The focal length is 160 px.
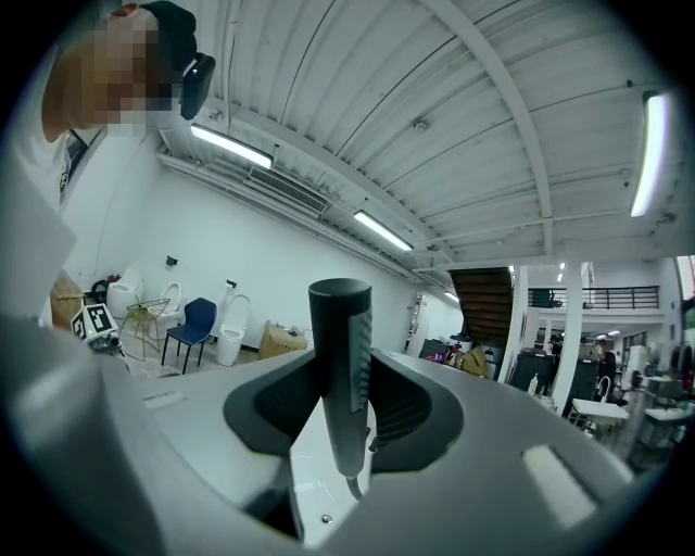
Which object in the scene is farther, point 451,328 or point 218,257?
point 451,328

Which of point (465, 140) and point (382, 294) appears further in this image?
point (382, 294)

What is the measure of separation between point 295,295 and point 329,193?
6.393 feet

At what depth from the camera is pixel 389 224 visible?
9.119 feet

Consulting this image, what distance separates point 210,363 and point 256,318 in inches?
43.96

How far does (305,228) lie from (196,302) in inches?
89.47

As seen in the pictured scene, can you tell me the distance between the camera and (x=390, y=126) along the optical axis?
1185mm

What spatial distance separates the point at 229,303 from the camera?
2430 millimetres

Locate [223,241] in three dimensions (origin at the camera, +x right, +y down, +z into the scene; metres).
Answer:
(-2.181, -0.539, 2.473)

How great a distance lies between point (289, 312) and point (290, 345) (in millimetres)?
920

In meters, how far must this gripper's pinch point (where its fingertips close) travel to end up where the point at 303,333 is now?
3.132

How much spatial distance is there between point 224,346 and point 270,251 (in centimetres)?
178.6

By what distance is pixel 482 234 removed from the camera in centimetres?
212.9

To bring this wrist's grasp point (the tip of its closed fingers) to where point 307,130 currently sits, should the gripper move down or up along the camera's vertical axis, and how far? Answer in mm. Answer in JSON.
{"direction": "up", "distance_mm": 1592}

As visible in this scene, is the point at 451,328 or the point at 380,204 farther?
the point at 451,328

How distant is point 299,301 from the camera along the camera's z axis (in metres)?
3.113

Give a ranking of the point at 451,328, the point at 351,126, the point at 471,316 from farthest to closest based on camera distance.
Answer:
the point at 451,328 > the point at 471,316 > the point at 351,126

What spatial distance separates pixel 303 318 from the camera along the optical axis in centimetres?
313.2

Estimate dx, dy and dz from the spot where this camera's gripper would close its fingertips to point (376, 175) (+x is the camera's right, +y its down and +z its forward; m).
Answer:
(0.365, -1.248, 1.735)

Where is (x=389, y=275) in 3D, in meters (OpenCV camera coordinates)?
(1.120, 0.080, 4.293)

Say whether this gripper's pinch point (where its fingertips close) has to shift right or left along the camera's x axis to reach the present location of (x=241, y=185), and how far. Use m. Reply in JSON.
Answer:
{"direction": "left", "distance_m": 1.706}

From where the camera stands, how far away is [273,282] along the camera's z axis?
9.490ft

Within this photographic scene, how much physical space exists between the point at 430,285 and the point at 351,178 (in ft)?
14.589

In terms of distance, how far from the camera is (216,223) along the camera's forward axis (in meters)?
2.408

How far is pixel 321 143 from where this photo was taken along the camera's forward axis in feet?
5.140

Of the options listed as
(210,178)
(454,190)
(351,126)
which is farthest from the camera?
(210,178)

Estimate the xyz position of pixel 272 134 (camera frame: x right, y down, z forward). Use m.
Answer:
(-0.779, -1.434, 1.319)
